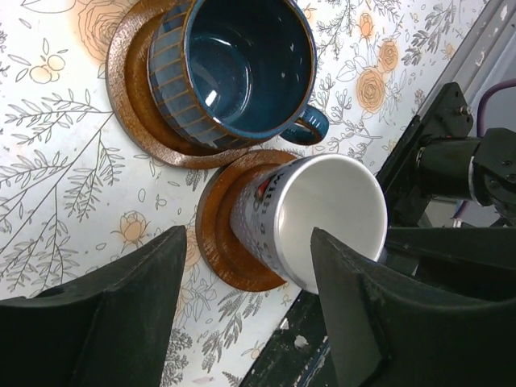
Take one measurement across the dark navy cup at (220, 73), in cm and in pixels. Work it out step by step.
Actual span ≈ 8.7 cm
Opposite edges: (149, 78), (315, 68)
Span in pixels = sqrt((315 - 149)^2 + (78 - 68)^2) = 166 px
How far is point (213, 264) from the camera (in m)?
0.222
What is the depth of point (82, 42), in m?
0.175
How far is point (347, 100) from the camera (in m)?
0.280
